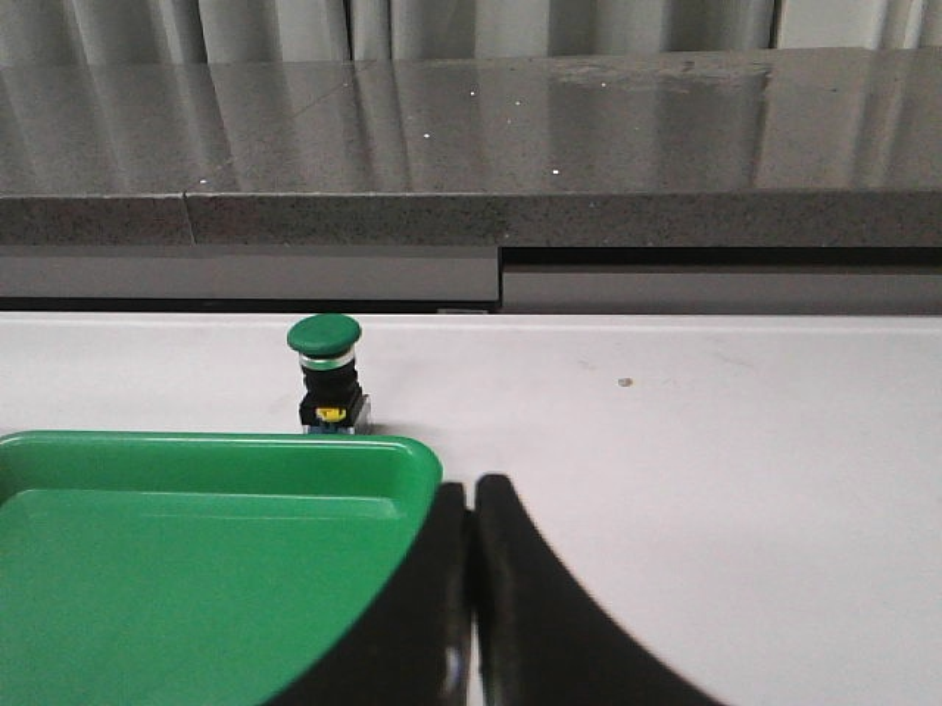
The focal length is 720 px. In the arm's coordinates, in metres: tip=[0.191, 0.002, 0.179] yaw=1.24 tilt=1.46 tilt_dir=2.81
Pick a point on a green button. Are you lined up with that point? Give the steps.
Green button: pixel (326, 334)
Spot straight below the gripper: below the image
Offset right in the image ≈ -0.079 m
Offset up in the image ≈ 0.247 m
Image right, in the arm's axes = (cos(yaw), sin(yaw)) = (cos(1.24), sin(1.24)) = (0.325, 0.946)
Image up, in the arm's axes = (-sin(yaw), cos(yaw)) = (-0.946, 0.325)
Move = offset right × image right + offset up × image up = -0.079 × (0.325, 0.946) + 0.247 × (-0.946, 0.325) = (-0.259, 0.006) m
Target = tip + move = (0.191, 0.002) + (-0.259, 0.006) = (-0.068, 0.008) m
Distance to move = √((-0.259)² + 0.006²) = 0.259 m
Lined up (within 0.02 m)? 0.259 ≥ 0.02, so no
